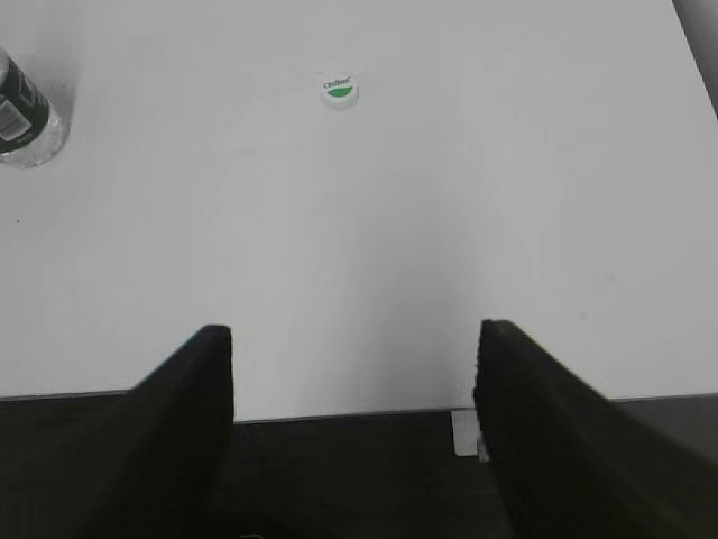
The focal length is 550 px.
Measure the gap from the fingertips to the bottle.
(A) 1579 mm
(B) 3111 mm
(C) 801 mm
(D) 407 mm

D

